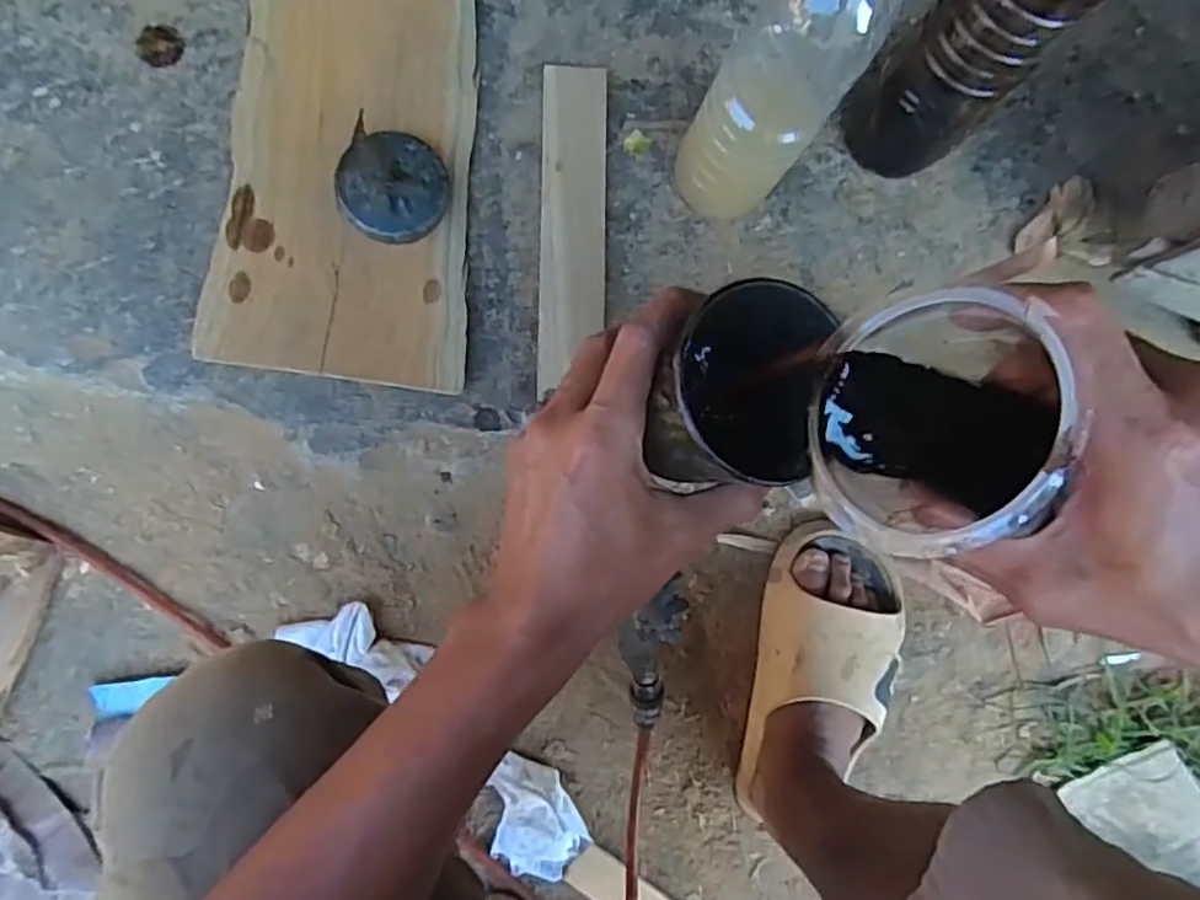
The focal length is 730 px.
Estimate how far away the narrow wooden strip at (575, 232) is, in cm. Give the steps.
Edge pixels: (565, 64), (557, 385)
Physical span ≈ 24.9 cm
Span in pixels = √((565 − 557)² + (385 − 64)²) = 321 px
Depth = focal length × physical span / span in pixels = 730 × 24.9 / 321 = 56.6 cm
